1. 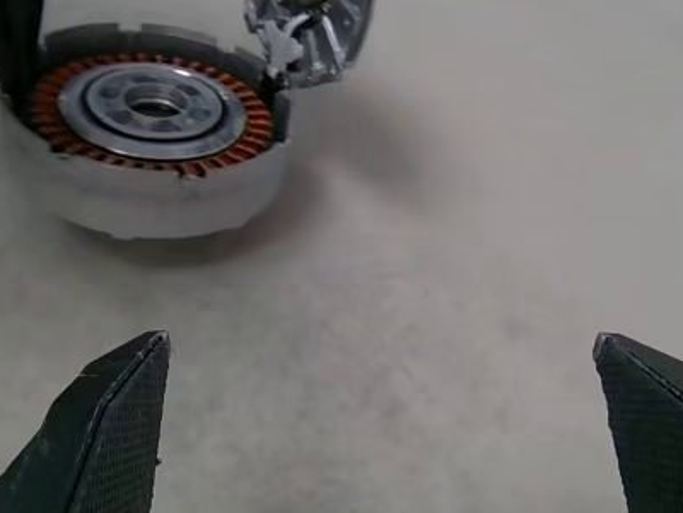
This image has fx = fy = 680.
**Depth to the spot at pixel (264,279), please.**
Close to 19.4 cm.

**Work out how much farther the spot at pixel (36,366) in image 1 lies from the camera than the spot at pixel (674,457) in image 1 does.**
7.8 cm, approximately.

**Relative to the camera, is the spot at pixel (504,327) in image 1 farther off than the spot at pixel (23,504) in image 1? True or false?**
True.

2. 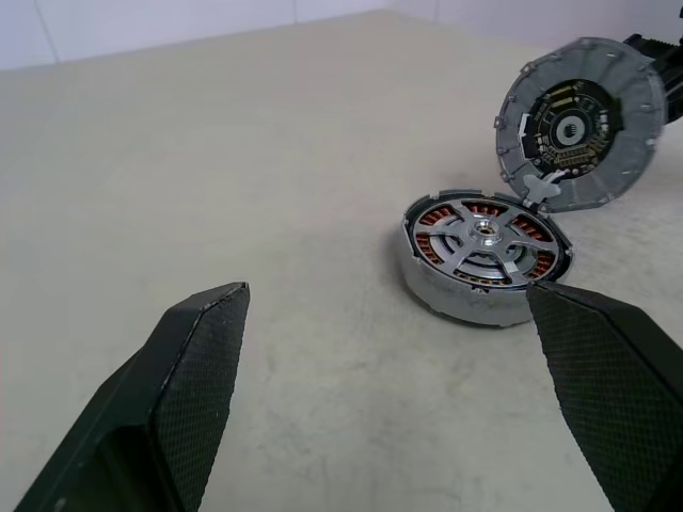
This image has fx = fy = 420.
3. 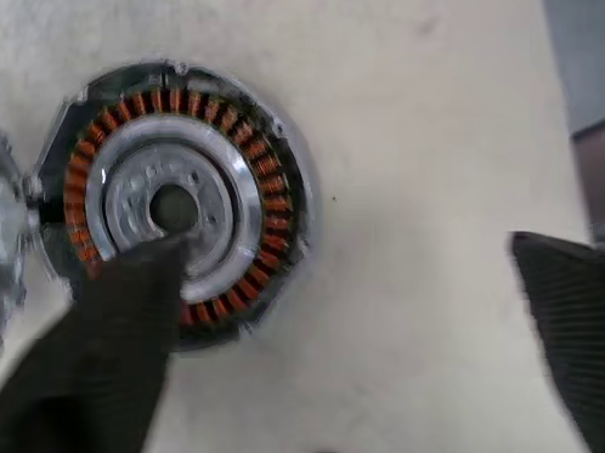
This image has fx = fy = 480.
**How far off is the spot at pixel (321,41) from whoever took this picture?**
14.9 cm, roughly.

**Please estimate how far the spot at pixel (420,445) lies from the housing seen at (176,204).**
I get 11.9 cm.

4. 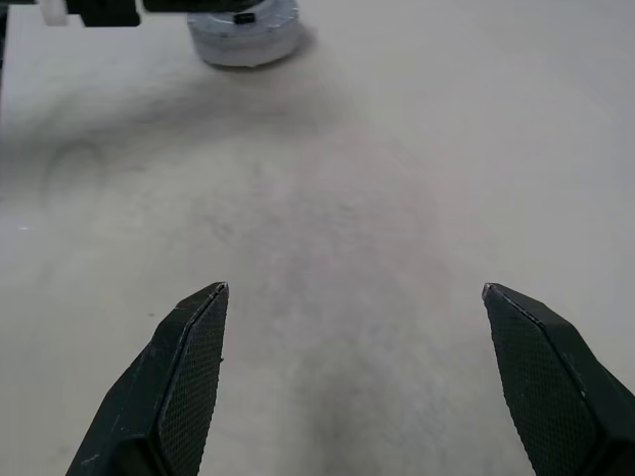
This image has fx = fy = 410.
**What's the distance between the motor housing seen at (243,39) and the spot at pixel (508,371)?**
It's about 27.7 cm.

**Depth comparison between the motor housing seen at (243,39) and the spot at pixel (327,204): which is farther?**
The motor housing seen at (243,39), by depth.

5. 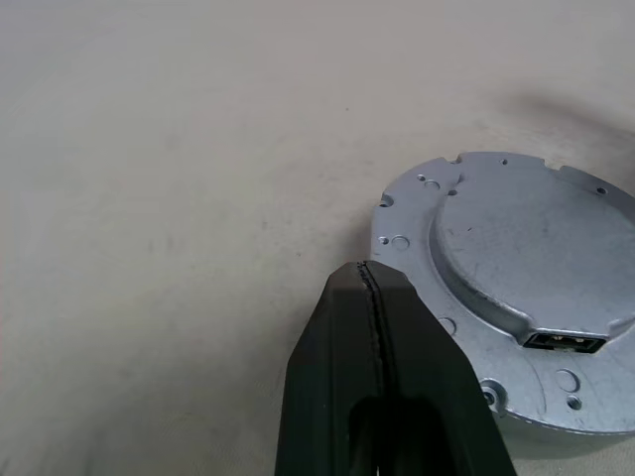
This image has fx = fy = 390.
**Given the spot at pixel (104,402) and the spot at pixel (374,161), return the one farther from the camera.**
The spot at pixel (374,161) sits farther back.

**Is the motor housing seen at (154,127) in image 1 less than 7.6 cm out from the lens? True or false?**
False.

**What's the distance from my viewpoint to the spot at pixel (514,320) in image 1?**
20.2 cm or so.

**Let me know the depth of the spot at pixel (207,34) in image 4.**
Roughly 28.7 cm from the viewpoint.

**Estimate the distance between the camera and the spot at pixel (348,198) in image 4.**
The depth is 21.9 cm.

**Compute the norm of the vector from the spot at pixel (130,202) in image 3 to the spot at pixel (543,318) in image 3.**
Around 12.3 cm, point to point.

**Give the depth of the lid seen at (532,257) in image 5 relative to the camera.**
10.8 cm or so.

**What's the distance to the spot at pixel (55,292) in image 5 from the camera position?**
Its depth is about 12.8 cm.

